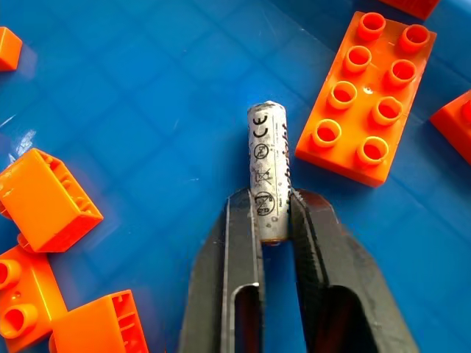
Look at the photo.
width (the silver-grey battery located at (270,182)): 1.4 centimetres
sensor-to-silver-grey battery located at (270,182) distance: 9.0 centimetres
